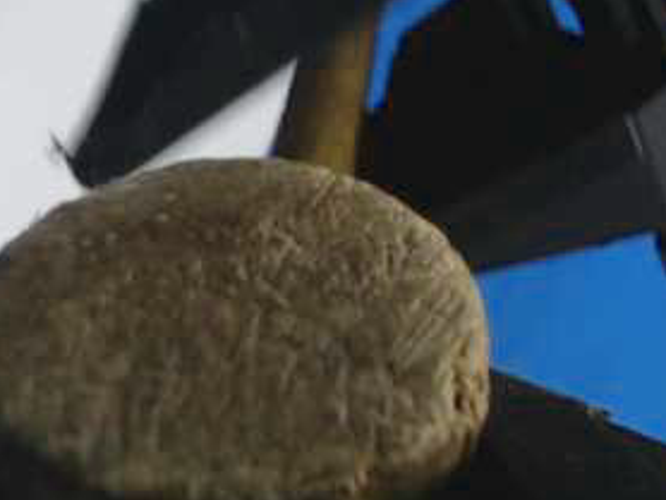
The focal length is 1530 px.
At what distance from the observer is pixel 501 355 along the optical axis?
49.0cm

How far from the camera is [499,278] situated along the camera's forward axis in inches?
20.02

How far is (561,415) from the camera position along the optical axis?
125 millimetres

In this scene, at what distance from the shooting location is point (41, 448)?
4.14 inches

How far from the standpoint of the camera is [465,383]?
0.375 feet

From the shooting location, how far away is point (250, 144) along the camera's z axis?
0.44 m

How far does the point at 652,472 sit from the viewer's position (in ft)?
0.37

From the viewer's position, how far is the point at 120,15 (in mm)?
427

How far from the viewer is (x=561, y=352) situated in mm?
516
